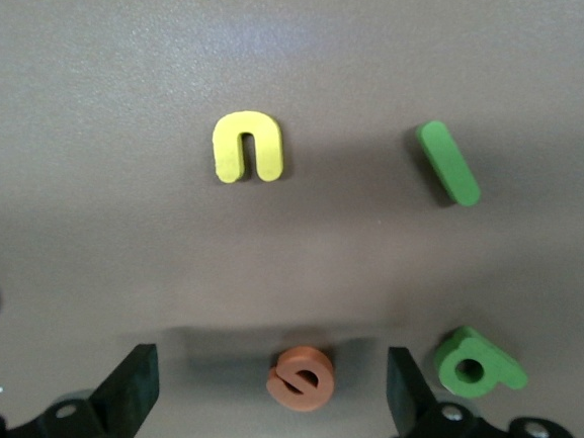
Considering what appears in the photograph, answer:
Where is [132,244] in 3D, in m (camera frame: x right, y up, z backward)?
(-0.062, -0.010, -0.153)

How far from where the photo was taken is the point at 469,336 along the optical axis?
0.482ft

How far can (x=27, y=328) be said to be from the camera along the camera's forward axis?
0.165 metres

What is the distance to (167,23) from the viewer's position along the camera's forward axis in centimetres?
13.3

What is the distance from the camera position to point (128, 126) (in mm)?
142

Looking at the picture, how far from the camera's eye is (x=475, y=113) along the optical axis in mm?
133

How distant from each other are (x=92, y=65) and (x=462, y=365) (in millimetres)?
179

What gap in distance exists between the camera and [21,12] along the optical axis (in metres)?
0.135

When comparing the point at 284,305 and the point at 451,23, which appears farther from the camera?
the point at 284,305

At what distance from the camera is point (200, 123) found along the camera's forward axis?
14.0 centimetres

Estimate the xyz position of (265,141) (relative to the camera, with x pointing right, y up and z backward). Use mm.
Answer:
(-9, 26, -132)

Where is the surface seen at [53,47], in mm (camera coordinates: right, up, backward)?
(-84, 60, -137)

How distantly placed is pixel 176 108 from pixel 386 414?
0.487ft

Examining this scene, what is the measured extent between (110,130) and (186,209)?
39 mm

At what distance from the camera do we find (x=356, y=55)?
13.1cm

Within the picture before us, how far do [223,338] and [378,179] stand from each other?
89 millimetres

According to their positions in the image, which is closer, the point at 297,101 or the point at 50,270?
the point at 297,101

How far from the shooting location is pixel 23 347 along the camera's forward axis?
168mm

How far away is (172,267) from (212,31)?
0.088m
